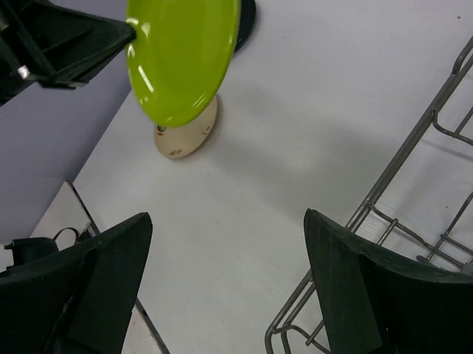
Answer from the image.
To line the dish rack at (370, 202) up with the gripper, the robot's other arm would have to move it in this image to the left.
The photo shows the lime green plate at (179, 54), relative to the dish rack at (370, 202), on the left.
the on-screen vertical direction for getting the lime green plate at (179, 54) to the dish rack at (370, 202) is down
